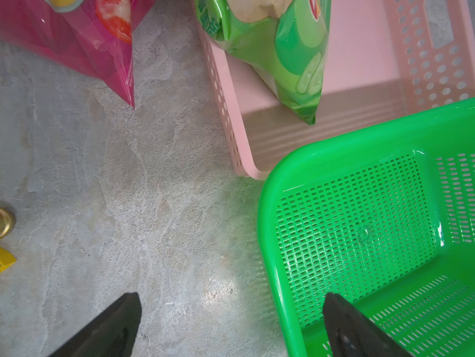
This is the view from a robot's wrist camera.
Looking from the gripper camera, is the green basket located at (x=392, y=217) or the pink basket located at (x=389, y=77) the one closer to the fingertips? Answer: the green basket
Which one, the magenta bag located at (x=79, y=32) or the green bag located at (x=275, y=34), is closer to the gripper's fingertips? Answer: the green bag
